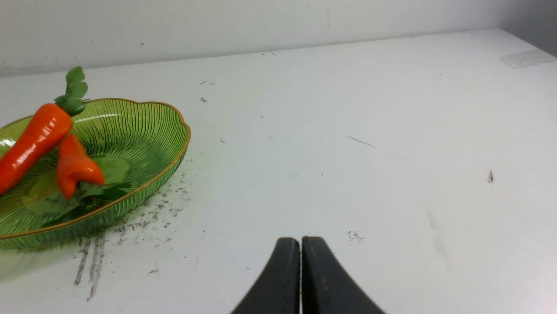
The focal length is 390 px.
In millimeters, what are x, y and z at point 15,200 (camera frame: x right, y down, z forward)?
(-275, 37, 403)

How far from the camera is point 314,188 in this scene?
385mm

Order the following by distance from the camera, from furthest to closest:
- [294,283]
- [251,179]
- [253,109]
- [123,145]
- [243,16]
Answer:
[243,16]
[253,109]
[123,145]
[251,179]
[294,283]

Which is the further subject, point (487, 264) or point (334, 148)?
point (334, 148)

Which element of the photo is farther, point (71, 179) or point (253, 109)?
point (253, 109)

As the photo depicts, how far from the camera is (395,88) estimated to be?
0.56 m

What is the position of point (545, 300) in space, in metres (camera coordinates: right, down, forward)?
(0.173, 0.091, 0.264)

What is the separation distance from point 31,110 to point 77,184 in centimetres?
31.5

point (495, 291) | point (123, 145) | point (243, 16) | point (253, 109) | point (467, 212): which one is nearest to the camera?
point (495, 291)

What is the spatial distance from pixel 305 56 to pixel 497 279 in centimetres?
51.7

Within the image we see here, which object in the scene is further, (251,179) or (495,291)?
(251,179)

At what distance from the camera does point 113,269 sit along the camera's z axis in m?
0.32

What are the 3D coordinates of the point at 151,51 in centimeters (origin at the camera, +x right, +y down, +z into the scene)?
(-25.1, -20.9, 73.6)

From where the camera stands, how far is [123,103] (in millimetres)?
493

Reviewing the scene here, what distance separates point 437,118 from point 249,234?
282 mm

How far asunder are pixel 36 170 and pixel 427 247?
41.9cm

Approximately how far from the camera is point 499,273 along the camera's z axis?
285mm

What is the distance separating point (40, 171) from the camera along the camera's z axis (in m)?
0.45

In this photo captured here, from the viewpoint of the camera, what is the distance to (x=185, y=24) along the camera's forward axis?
0.71 meters

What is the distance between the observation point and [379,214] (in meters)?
0.35

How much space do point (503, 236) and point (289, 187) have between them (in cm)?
18.8

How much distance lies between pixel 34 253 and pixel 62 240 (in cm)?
3.7

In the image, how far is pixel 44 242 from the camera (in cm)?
31.9
